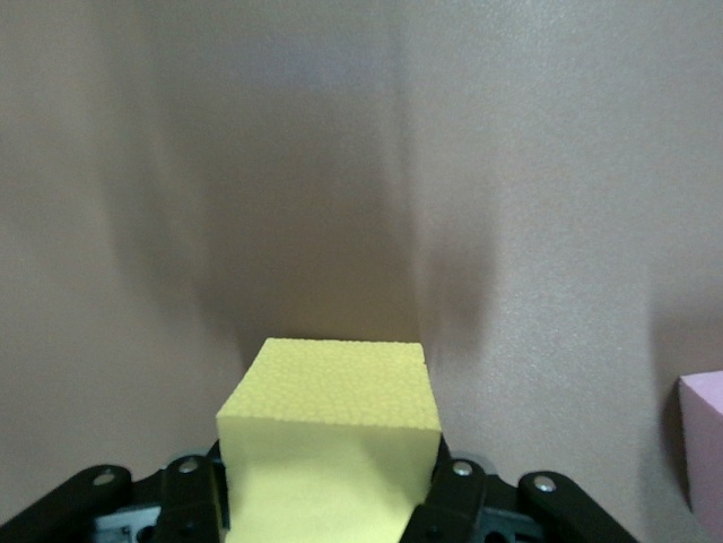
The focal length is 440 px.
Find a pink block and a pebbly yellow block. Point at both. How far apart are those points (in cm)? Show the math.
Pink block: pixel (702, 390), depth ~ 14.4 cm
Pebbly yellow block: pixel (330, 423), depth ~ 11.2 cm
Difference in the image plane ~ 12.1 cm
Depth difference = 14.4 - 11.2 = 3.2 cm
Straight-line distance = sqrt(difference in the image plane**2 + depth difference**2) = sqrt(12.1**2 + 3.2**2) = 12.5 cm
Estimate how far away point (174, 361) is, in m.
0.183
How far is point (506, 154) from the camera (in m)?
0.146
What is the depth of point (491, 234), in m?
0.153
